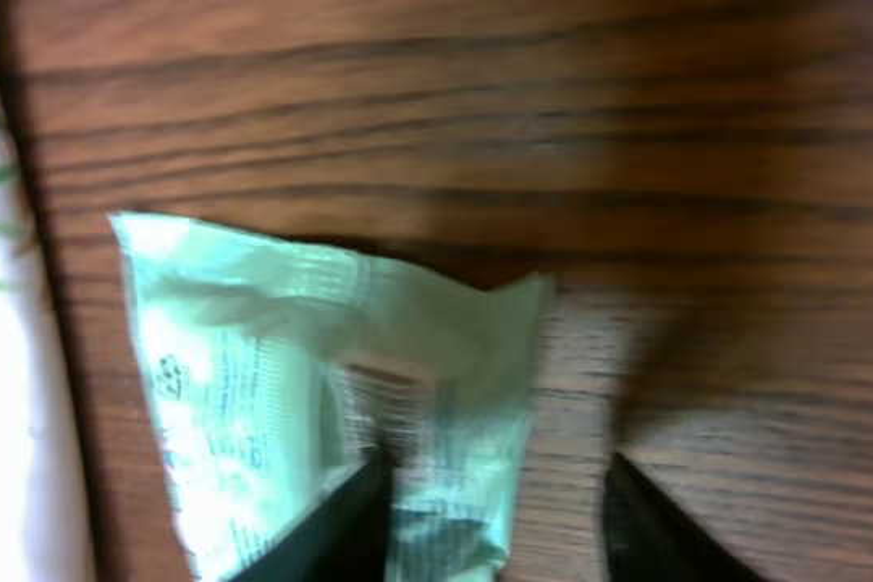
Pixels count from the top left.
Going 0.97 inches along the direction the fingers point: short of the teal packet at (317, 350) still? No
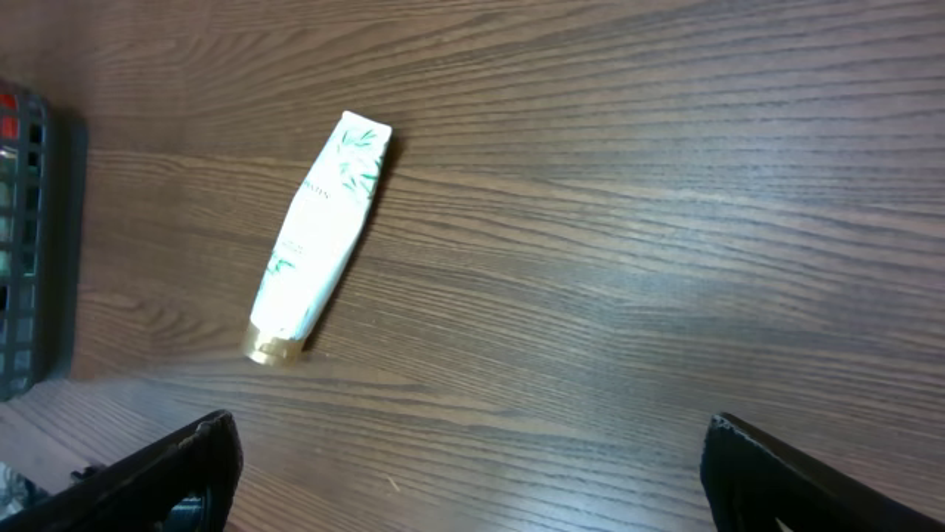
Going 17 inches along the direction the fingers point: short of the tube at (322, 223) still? No
